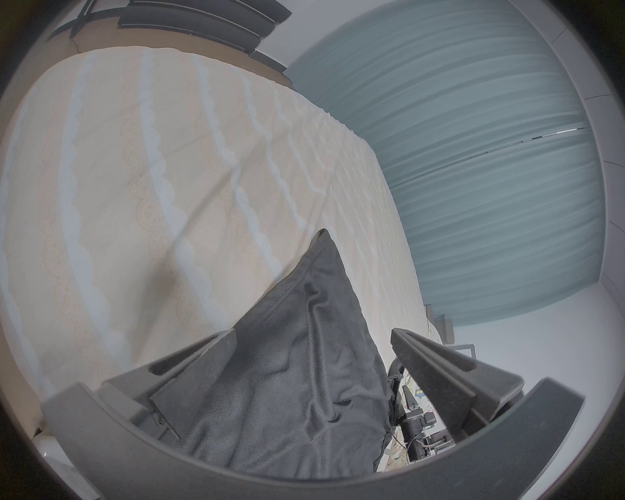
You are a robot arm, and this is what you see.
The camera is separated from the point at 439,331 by 1.5 metres.
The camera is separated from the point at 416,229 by 1.4 metres.
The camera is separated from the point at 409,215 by 1.3 metres.
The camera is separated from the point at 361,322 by 0.3 metres.
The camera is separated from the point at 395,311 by 0.5 metres.
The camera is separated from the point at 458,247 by 1.2 metres.
